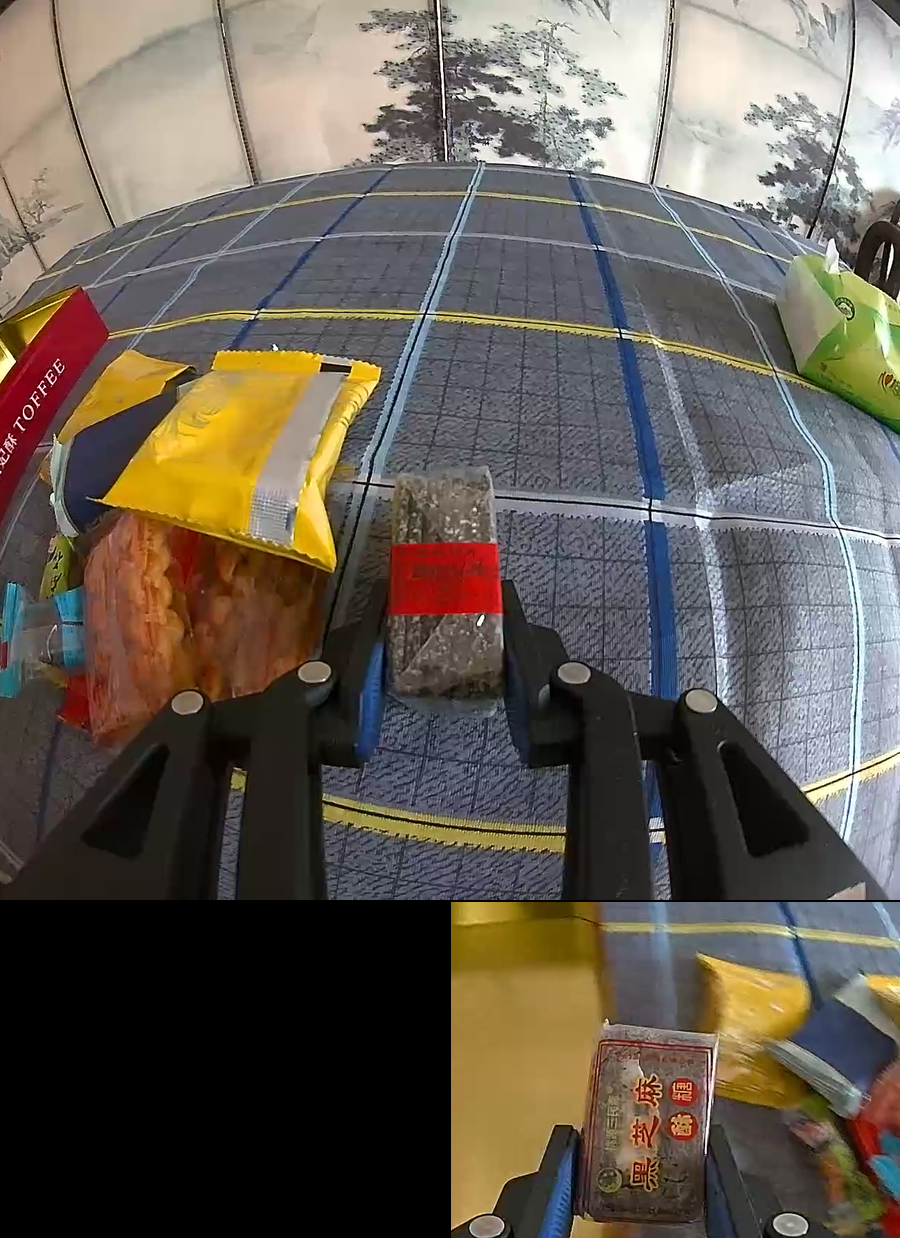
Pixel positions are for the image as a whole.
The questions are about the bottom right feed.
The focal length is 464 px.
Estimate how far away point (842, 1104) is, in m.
0.223
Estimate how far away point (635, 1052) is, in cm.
11.3
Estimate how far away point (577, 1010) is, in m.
0.281
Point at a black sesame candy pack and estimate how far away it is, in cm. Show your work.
Location: (651, 1122)
Edge pixels: (637, 1223), (657, 1028)
Size in the image = sqrt((657 - 637)^2 + (1223 - 1028)^2) = 196 px
Real size ≈ 4.8 cm
Distance from the camera = focal length * real size / size in the image = 464 * 4.8 / 196 = 11.4 cm
